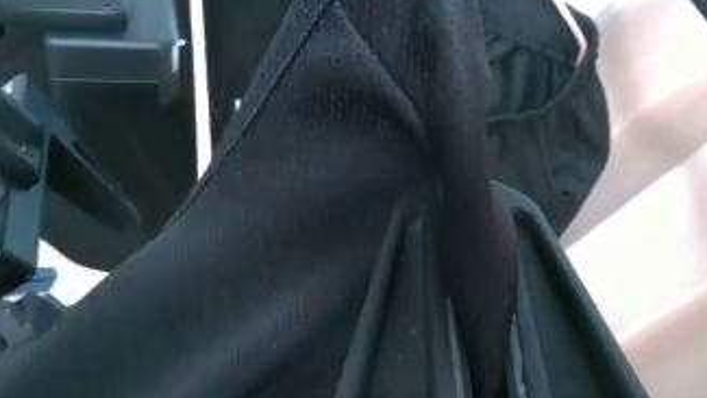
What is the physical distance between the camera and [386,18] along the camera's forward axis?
12.4 centimetres

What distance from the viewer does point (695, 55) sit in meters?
0.59

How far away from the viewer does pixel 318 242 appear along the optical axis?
0.447ft

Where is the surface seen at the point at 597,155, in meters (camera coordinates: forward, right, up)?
(0.590, 0.212, 0.037)

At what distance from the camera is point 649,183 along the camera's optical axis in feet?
2.05

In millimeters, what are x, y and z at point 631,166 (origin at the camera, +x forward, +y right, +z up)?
(636, 262, 30)

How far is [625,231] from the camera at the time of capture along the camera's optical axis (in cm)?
64.2

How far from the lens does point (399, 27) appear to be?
0.405 ft

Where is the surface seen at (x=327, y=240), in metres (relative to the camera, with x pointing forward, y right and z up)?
(0.136, -0.004, -0.008)

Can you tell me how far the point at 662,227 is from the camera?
61.5 centimetres

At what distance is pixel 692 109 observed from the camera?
0.59 meters

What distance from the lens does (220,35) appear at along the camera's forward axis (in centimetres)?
51.5
